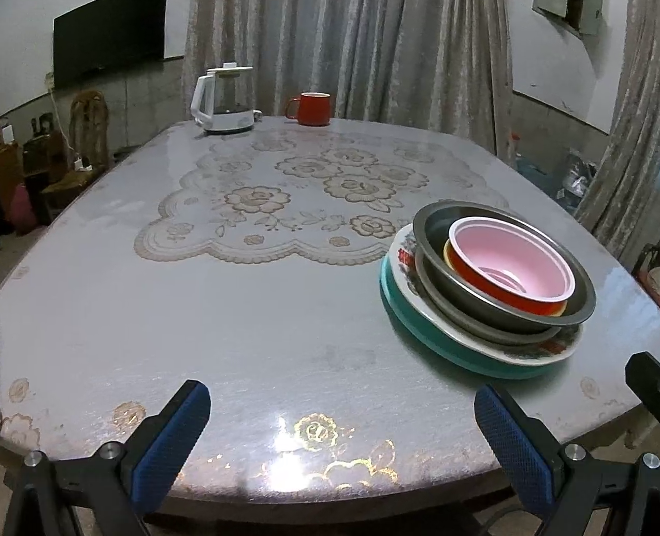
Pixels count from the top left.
What distance is pixel (203, 90) from the camera at? A rough figure will do.
=> The picture puts pixel (203, 90) at a depth of 24in.
What distance is pixel (253, 445) from the camera at? A rough figure will do.
=> The picture puts pixel (253, 445) at a depth of 7in.
What distance is pixel (448, 492) from the camera at? A rough figure will do.
=> The picture puts pixel (448, 492) at a depth of 6in.
What distance is pixel (458, 144) from the camera at? A rough figure will do.
=> The picture puts pixel (458, 144) at a depth of 33in.
What distance is pixel (596, 276) from the camera at? A rough figure will do.
=> The picture puts pixel (596, 276) at a depth of 14in.
What distance is pixel (352, 293) from the camera at? A rough figure will do.
=> The picture puts pixel (352, 293) at a depth of 11in.
Depth reading at pixel (165, 116)? A rough figure will do.
=> The camera sees pixel (165, 116) at a depth of 70in.
